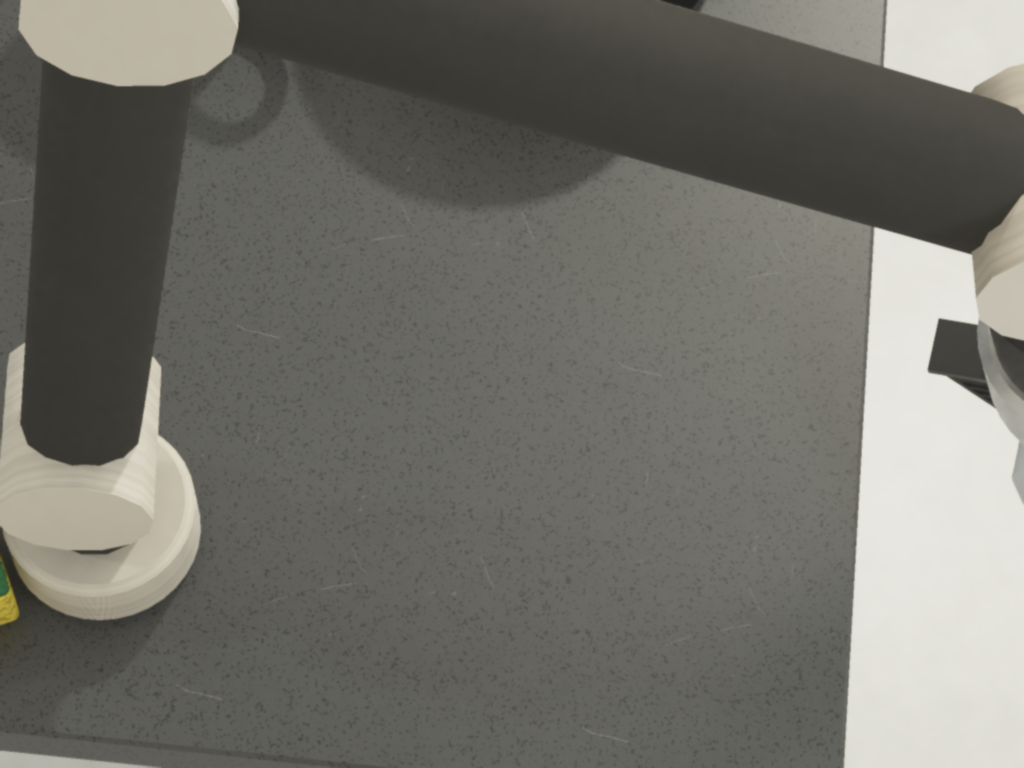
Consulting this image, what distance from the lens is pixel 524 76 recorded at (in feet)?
2.804

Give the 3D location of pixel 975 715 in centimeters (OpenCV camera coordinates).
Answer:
(34.0, 24.3, 209.0)

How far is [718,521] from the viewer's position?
50.09 inches

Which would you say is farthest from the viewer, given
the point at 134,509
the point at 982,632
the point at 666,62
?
the point at 982,632

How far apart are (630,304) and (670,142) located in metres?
0.453

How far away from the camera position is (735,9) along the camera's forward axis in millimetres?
1392

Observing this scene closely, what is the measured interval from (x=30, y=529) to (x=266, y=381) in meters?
0.166

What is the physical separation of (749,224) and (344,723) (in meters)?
0.308

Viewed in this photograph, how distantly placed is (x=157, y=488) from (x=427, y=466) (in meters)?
0.125

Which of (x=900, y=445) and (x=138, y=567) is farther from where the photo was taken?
(x=900, y=445)

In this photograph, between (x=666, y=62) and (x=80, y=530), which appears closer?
(x=666, y=62)

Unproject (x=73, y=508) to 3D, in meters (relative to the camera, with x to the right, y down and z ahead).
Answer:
(-0.177, 0.050, 1.153)

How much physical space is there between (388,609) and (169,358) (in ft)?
0.525

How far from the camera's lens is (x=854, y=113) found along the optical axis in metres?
0.870

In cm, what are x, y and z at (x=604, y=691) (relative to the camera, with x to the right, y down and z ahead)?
(4.0, 13.3, 123.6)

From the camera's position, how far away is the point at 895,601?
212.9 centimetres

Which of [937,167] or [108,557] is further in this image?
[108,557]

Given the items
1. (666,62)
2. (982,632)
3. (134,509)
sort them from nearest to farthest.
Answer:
1. (666,62)
2. (134,509)
3. (982,632)

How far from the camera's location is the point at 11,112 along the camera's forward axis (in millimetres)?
1361

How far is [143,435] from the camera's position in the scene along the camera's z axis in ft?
3.820

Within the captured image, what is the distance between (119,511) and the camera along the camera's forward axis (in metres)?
1.156

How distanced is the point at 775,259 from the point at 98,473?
1.175 ft

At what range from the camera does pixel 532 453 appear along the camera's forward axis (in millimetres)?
1286
